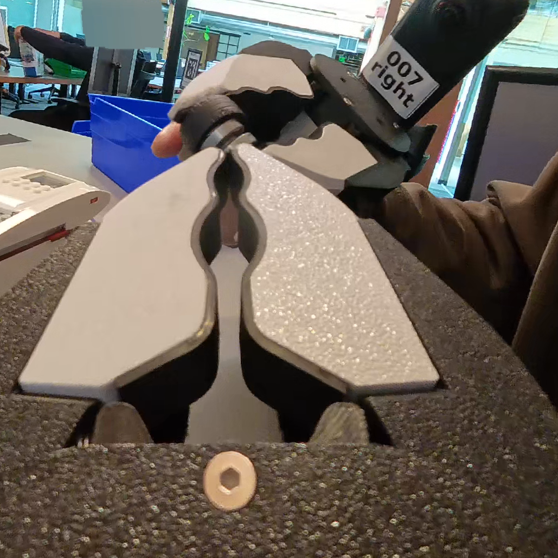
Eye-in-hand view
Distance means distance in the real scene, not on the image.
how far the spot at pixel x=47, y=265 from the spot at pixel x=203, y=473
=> 50 mm
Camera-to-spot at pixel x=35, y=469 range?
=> 54 mm
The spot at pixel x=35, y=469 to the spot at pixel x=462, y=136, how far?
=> 3649 mm
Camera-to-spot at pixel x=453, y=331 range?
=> 78 mm
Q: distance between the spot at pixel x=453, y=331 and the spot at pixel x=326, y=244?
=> 27 mm
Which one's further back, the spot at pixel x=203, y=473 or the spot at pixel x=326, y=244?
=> the spot at pixel x=326, y=244
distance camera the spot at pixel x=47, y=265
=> 81 mm
